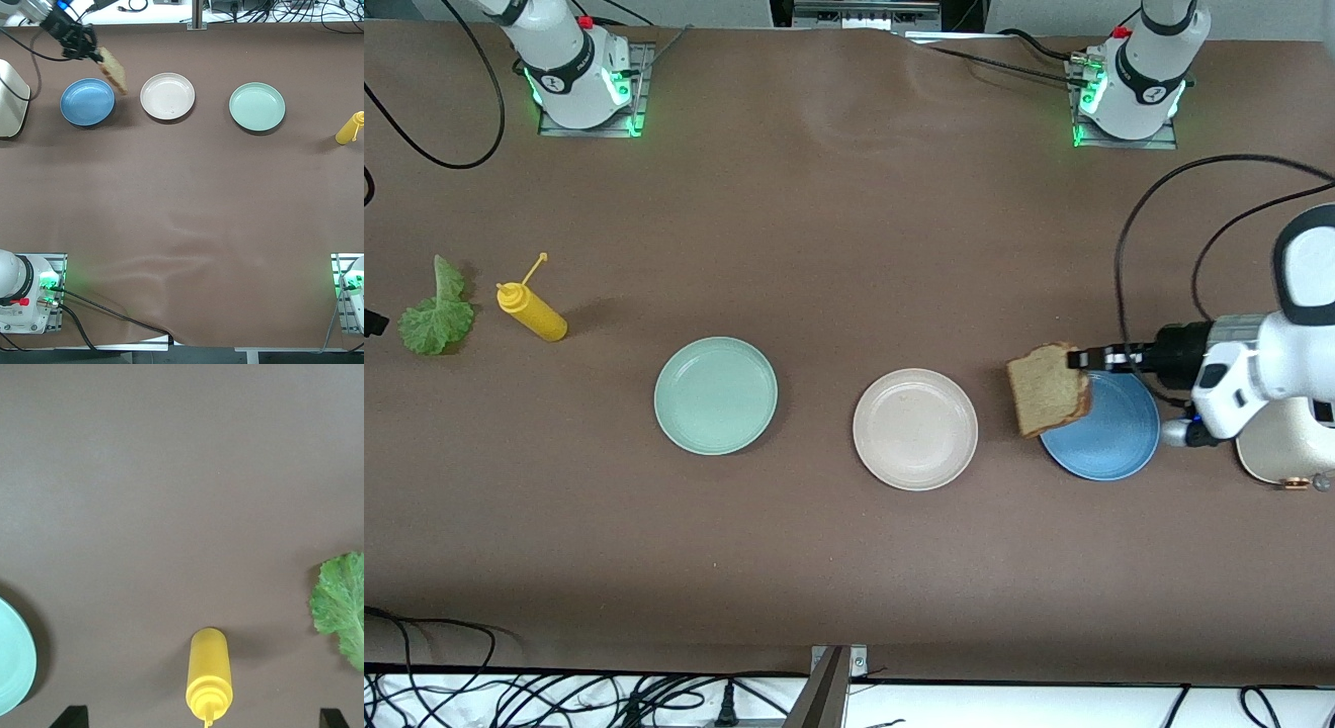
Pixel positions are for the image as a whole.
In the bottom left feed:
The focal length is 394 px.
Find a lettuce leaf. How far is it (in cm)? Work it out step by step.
Location: (352, 604)
Edges: (345, 656), (358, 553)
Size in the image = √((358 − 345)² + (656 − 553)²) = 104 px
Physical size ≈ 13.9 cm
Distance from the camera = focal length × physical size ÷ size in the image = 394 × 13.9 ÷ 104 = 52.7 cm
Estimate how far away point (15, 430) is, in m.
0.449
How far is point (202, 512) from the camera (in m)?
0.484
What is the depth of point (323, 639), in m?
0.537
